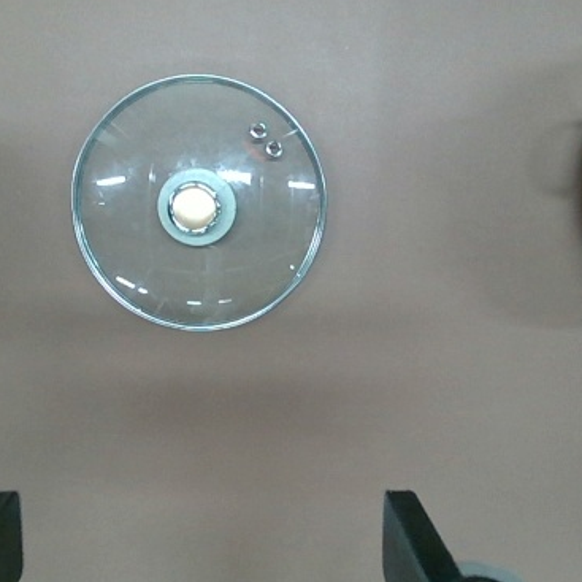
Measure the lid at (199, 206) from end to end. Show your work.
True size ≈ 24.1 cm
Endpoints: (199, 75), (199, 330)
Size in the image = 330 − 75 = 255 px
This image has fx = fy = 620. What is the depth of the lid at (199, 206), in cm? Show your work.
Distance = focal length × true size ÷ size in the image = 620 × 24.1 ÷ 255 = 58.6 cm
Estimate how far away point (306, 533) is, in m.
0.635
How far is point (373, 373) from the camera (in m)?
0.609
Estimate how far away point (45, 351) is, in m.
0.606
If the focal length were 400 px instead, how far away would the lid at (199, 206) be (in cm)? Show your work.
Distance = focal length × true size ÷ size in the image = 400 × 24.1 ÷ 255 = 37.8 cm
